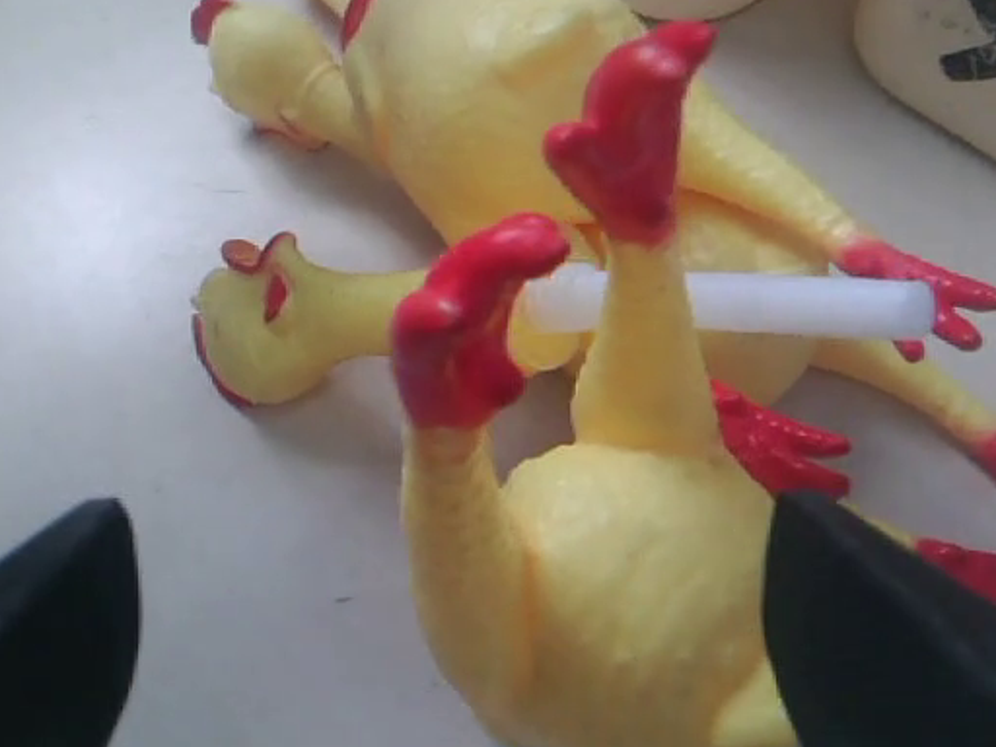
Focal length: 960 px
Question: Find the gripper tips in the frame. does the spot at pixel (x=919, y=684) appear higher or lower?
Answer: lower

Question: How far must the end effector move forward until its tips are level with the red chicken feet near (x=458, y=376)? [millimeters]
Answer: 14mm

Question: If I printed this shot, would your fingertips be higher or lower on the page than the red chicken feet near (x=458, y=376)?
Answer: lower

